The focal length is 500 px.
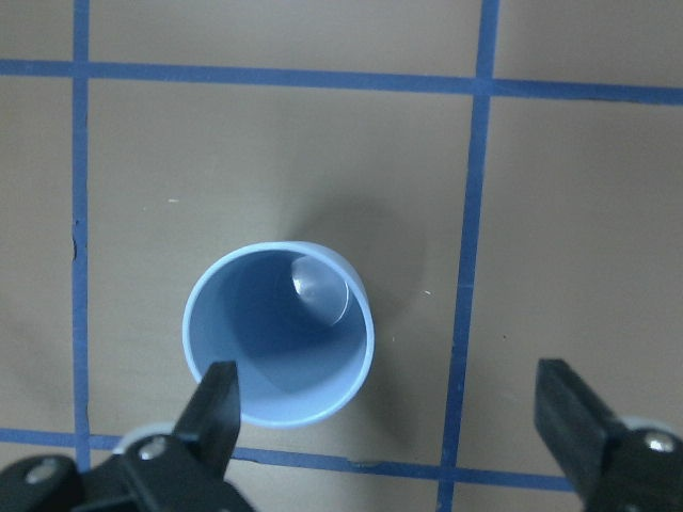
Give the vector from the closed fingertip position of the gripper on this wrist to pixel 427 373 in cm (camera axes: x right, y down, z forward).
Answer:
(3.6, 3.5, 14.6)

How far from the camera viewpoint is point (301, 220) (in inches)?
11.86

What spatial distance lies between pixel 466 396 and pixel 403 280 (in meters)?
0.082

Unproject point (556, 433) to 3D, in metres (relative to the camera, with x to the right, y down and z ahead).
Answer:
(0.054, 0.047, 0.130)

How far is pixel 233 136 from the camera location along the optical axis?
0.298 m

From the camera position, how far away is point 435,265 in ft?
0.978

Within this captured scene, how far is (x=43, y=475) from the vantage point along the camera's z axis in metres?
0.092

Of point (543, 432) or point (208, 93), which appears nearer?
point (543, 432)

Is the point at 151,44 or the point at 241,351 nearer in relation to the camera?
the point at 241,351

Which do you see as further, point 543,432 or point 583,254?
point 583,254

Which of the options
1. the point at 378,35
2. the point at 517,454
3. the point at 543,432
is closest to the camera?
the point at 543,432

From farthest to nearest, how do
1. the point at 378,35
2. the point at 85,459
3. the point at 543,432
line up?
the point at 85,459
the point at 378,35
the point at 543,432

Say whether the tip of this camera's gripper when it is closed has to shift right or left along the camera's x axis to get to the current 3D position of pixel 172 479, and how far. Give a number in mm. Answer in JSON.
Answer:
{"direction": "left", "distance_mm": 43}

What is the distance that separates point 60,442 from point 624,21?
0.430 m

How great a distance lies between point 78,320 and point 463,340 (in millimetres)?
243

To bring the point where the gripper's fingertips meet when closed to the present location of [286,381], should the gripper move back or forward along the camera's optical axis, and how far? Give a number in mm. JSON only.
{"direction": "forward", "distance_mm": 83}

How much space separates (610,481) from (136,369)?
0.299 m

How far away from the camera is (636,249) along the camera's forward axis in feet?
0.948

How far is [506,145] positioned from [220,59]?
17.5 centimetres

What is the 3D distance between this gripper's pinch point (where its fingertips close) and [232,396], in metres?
0.049

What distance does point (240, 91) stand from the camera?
0.295 metres

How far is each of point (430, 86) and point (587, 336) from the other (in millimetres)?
174

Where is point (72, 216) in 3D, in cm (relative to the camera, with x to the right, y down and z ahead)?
(-17.4, -2.4, 31.1)

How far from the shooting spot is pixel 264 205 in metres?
0.302

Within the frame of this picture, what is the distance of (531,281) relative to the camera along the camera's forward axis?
29.5cm

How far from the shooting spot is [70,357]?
12.63 inches

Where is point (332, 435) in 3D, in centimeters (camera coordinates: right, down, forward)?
(-1.1, 11.4, 31.4)
